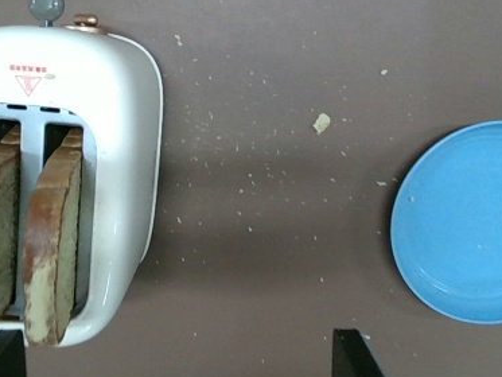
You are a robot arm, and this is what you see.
Moving the blue plate seen at [494, 222] away from the photo's centre by pulling: which side is the puller on, right or left? Answer: right
After a vertical cut through the gripper's center, which piece, right or left, should I keep to get rid of the white toaster seen at [121, 139]? Answer: right
